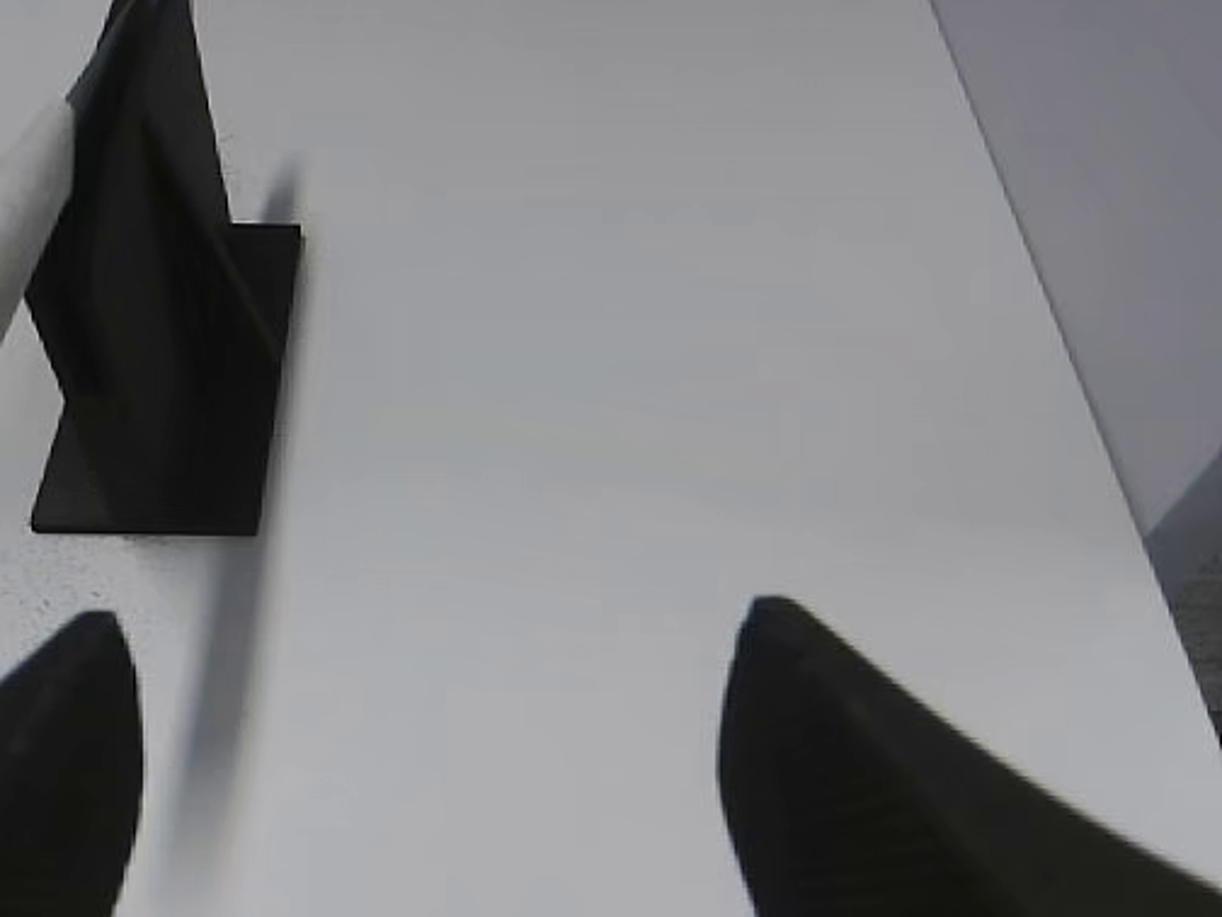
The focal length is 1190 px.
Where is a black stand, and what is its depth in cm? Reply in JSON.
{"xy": [158, 297], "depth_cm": 38.7}
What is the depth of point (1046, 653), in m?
0.38
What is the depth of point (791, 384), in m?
0.45
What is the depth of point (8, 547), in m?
0.41
